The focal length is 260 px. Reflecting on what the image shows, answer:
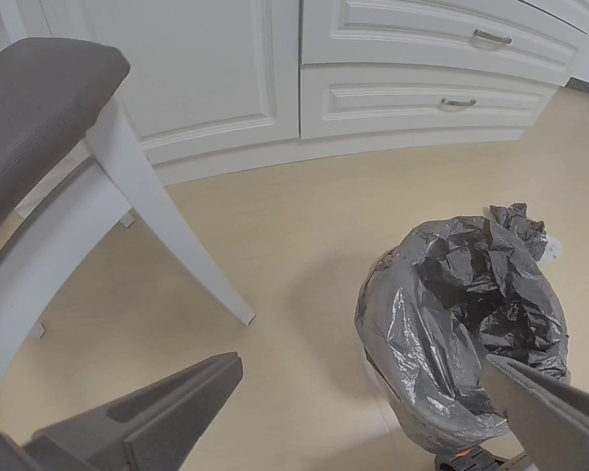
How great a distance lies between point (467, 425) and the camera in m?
0.161

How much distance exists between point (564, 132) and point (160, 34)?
4.923 ft

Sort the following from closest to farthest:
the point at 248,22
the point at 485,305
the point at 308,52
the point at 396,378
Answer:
1. the point at 396,378
2. the point at 485,305
3. the point at 248,22
4. the point at 308,52

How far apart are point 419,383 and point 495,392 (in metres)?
0.145

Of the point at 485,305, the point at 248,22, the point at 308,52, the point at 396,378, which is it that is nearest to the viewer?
the point at 396,378

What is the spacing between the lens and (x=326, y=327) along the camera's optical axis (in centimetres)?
45.5

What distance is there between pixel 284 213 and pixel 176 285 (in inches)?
10.48

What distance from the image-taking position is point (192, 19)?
0.332 meters

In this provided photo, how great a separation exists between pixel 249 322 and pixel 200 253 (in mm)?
255

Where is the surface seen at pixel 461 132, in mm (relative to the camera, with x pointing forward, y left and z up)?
(638, -477, 308)

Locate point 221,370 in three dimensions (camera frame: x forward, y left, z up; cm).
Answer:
(8.9, 2.7, -4.7)

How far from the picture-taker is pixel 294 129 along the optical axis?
1.826 feet

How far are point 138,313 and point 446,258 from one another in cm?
54.2

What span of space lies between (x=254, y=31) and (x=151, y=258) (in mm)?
471

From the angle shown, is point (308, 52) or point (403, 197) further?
point (403, 197)

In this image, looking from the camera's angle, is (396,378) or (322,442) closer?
(396,378)

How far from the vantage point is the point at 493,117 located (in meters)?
0.585

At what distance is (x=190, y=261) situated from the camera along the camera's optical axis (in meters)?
0.244

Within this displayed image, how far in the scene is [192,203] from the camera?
24.08 inches

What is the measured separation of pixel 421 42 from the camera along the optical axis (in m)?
0.389

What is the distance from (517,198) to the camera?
0.571m

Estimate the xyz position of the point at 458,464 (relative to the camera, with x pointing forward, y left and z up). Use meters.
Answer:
(0.236, -0.196, -0.311)
